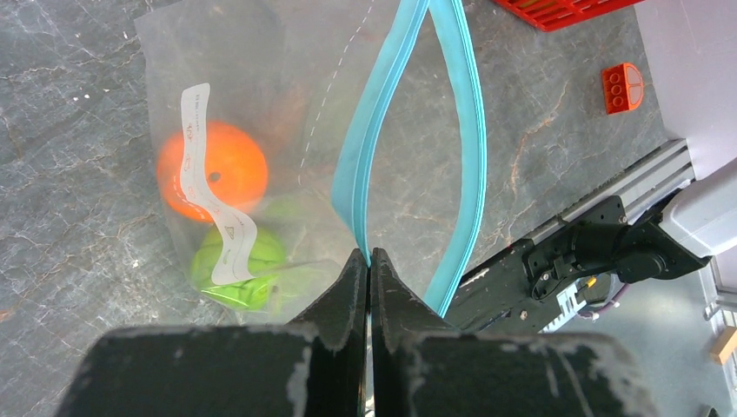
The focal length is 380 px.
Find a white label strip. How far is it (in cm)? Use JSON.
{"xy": [236, 226], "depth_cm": 31.8}
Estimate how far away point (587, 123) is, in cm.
51.8
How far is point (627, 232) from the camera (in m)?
0.418
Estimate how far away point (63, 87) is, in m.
0.275
